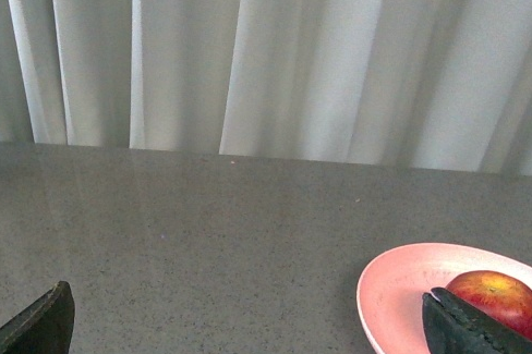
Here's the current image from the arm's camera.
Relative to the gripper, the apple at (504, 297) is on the right.
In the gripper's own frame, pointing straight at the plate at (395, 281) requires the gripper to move down.
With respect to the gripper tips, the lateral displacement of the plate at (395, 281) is 8 inches to the right.
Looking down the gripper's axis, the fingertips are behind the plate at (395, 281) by 11 inches.
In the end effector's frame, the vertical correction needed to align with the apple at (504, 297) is 6 inches down.
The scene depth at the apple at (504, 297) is 14 inches.
